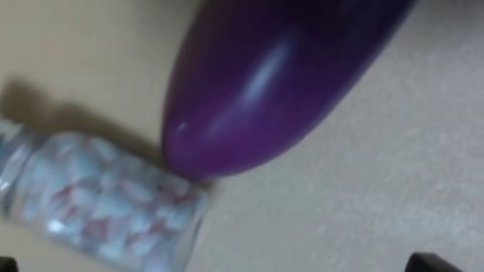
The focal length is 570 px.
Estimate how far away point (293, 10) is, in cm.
16.0
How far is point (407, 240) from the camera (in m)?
0.224
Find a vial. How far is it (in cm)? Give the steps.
Location: (94, 206)
Opposite edges: (56, 241), (103, 138)
Size in the image = √((103 − 56)² + (241 − 138)²) = 113 px
Physical size ≈ 4.0 cm
Distance from the camera = focal length × physical size ÷ size in the image = 570 × 4.0 ÷ 113 = 20.2 cm
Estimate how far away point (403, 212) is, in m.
0.219
